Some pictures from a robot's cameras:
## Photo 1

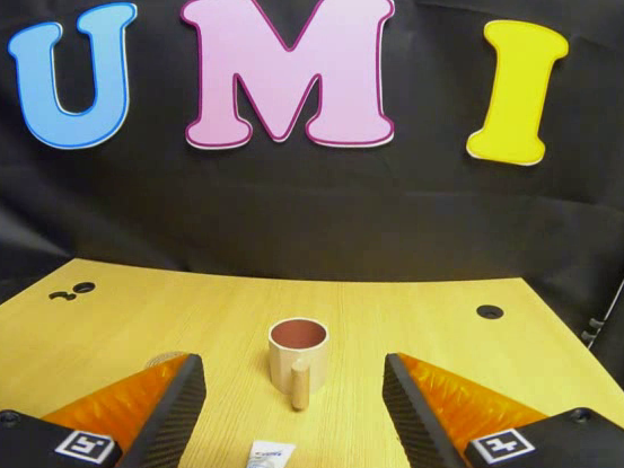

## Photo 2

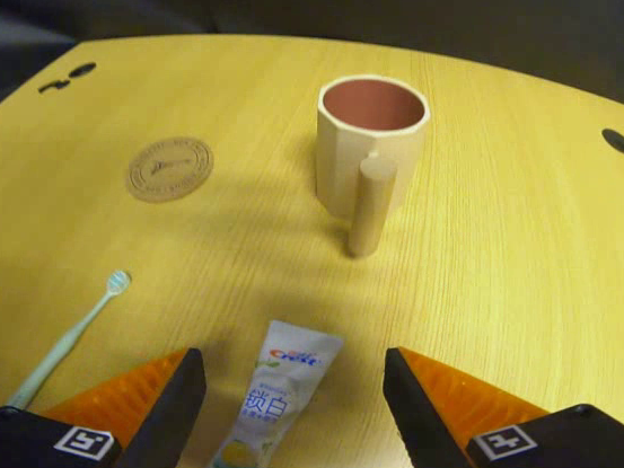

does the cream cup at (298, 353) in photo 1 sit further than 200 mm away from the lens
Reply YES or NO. YES
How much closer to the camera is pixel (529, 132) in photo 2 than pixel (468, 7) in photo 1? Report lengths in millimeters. 97 mm
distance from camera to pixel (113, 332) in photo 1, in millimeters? about 558 mm
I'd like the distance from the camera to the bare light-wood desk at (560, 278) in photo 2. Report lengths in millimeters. about 254 mm
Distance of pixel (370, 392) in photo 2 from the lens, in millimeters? about 212 mm
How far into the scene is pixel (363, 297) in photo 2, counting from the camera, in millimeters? about 254 mm
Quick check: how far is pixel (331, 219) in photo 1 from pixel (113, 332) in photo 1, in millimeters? about 471 mm
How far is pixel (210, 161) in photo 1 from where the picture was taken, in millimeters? about 620 mm
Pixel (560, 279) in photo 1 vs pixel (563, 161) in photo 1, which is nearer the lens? pixel (563, 161) in photo 1
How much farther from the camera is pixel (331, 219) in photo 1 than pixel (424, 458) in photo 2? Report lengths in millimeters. 593 mm
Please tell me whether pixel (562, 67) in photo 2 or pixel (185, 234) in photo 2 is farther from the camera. pixel (562, 67) in photo 2
